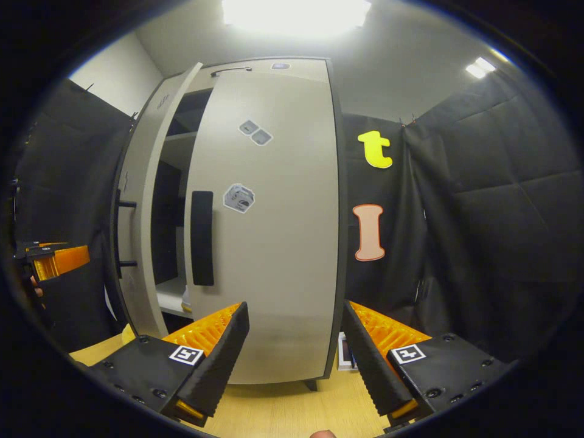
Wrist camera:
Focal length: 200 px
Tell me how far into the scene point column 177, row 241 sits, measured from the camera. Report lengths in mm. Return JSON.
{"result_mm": 608}
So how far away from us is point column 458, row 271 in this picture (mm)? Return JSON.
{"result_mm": 603}
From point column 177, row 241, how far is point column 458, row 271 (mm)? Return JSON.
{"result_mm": 1179}
